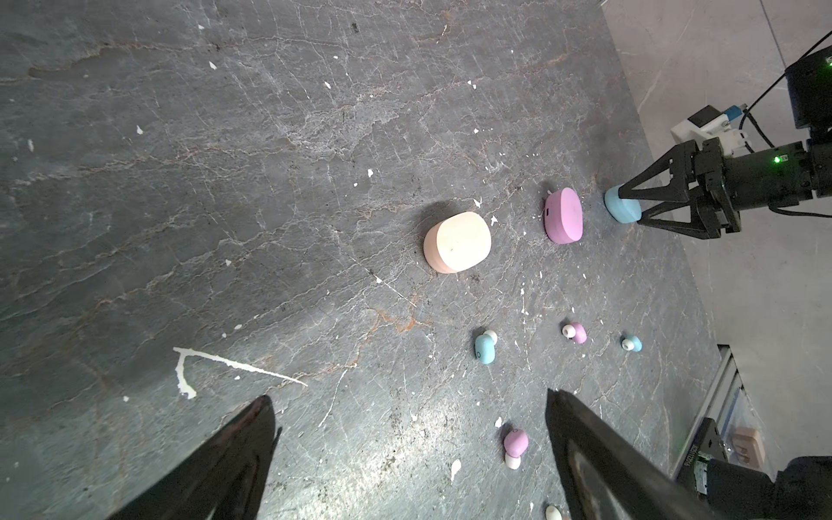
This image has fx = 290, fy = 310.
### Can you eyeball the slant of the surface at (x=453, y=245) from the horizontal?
approx. 4 degrees

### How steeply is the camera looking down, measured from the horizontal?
approx. 57 degrees

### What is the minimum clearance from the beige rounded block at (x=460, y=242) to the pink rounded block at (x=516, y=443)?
approx. 13.4 cm

